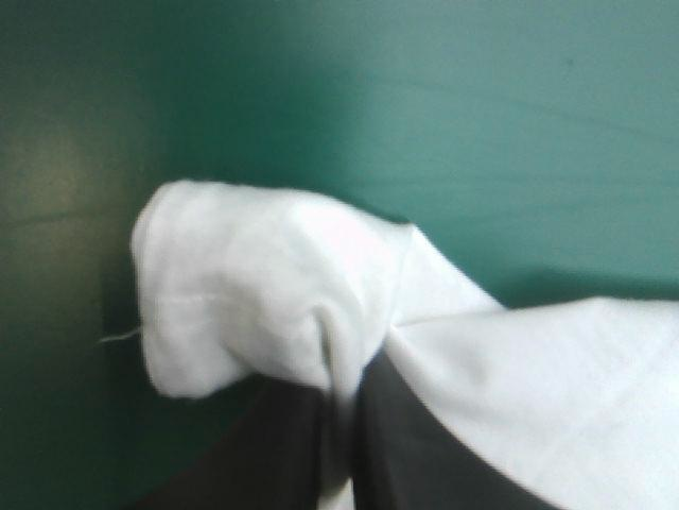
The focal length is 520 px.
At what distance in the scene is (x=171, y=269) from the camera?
0.104 m

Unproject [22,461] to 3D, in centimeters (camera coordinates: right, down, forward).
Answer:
(-7.3, 5.4, 12.4)

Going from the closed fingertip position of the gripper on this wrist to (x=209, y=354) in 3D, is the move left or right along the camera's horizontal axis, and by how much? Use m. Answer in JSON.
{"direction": "left", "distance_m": 0.027}

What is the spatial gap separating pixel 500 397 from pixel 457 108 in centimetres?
6.6

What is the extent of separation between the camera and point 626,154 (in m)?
0.110

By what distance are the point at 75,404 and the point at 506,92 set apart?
4.58 inches

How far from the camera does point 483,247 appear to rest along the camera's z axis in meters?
0.116

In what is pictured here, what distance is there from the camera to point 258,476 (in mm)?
65

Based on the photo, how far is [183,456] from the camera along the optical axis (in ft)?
0.419

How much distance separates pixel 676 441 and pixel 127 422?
13.2 cm

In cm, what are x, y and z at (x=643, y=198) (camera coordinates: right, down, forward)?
(6.6, -0.7, 11.3)

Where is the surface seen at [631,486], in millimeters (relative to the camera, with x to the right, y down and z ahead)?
(74, 64, 133)

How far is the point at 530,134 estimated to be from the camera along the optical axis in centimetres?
10.9

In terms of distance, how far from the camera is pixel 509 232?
0.115 metres

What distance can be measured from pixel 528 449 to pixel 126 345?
97mm

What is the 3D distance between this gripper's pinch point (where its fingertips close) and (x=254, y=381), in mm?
21

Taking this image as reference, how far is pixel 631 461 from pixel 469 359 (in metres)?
0.053

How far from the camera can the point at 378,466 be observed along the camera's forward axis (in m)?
0.067

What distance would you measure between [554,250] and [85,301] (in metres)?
0.103

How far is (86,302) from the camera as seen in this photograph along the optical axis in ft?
0.374

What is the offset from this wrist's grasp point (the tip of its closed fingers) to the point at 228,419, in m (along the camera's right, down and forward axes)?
(-0.027, 0.014, 0.005)

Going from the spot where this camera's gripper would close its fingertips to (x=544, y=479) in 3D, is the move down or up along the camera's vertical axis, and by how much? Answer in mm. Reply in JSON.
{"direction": "down", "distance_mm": 30}
